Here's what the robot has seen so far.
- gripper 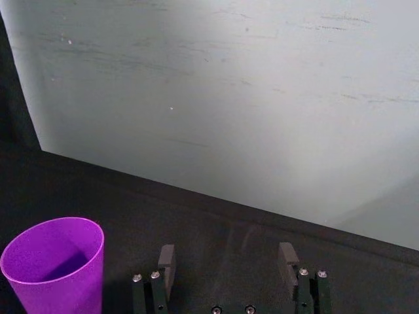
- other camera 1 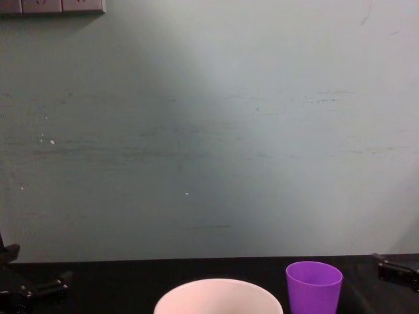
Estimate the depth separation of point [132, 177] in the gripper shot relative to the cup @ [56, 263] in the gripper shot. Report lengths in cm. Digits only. 21.8
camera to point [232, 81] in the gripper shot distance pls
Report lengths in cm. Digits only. 62.1
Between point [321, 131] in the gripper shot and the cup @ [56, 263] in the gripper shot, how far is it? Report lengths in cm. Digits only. 57.0
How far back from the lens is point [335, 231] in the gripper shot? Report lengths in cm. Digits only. 34.4
